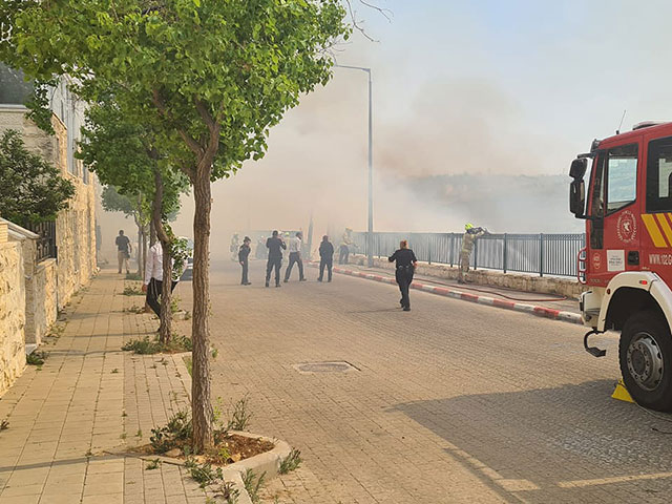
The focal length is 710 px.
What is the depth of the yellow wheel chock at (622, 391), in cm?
771.1
